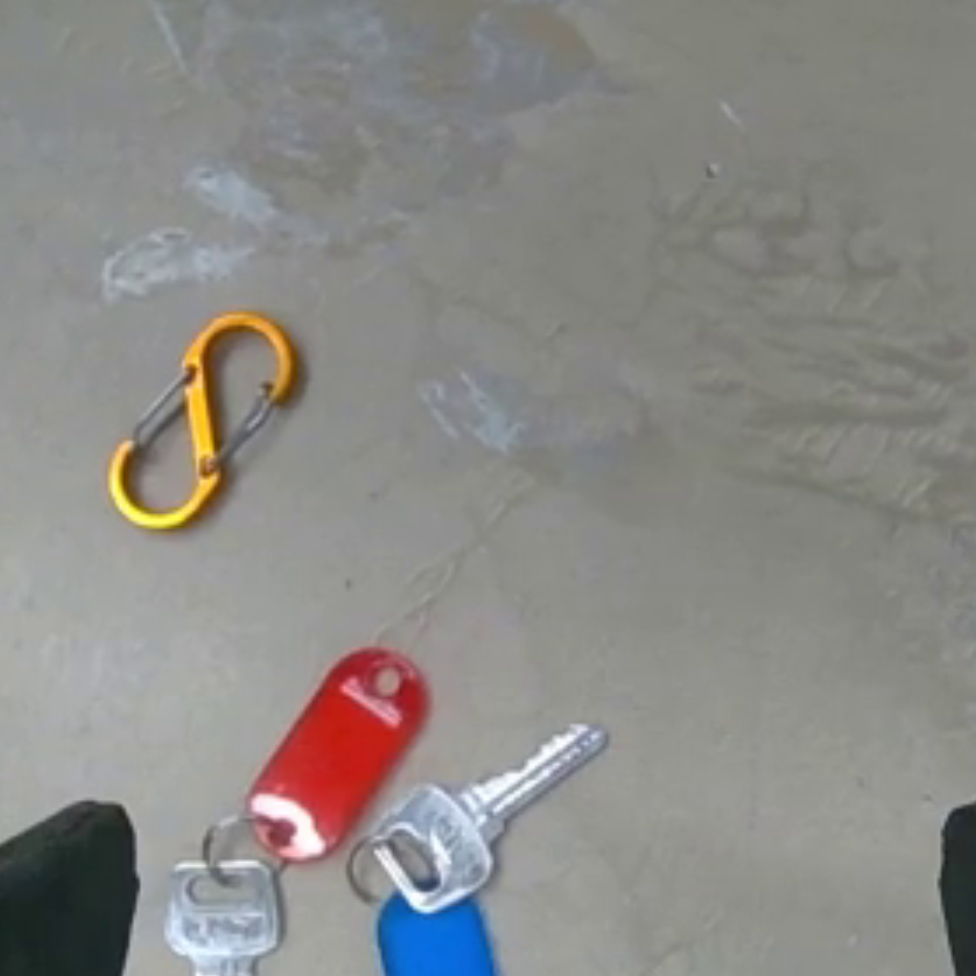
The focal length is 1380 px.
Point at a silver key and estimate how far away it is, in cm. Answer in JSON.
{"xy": [222, 921], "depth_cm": 29.0}
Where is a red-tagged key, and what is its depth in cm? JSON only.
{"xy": [362, 718], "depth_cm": 28.8}
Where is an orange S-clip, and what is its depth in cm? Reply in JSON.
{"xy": [215, 456], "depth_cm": 29.0}
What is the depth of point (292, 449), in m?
0.29
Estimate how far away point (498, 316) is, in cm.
29.3
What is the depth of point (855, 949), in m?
0.28
